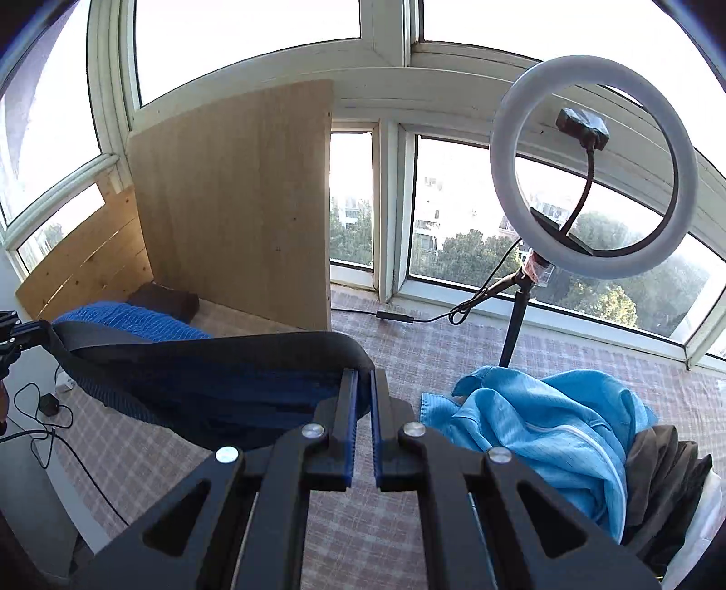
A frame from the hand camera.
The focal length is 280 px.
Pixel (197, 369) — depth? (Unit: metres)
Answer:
0.124 metres
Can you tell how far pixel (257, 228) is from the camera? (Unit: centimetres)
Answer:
42.0 centimetres
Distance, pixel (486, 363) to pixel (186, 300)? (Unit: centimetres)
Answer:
60.2 centimetres
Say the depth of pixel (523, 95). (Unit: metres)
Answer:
0.169 metres
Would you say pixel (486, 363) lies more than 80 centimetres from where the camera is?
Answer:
Nope
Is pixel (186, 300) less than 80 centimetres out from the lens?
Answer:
Yep
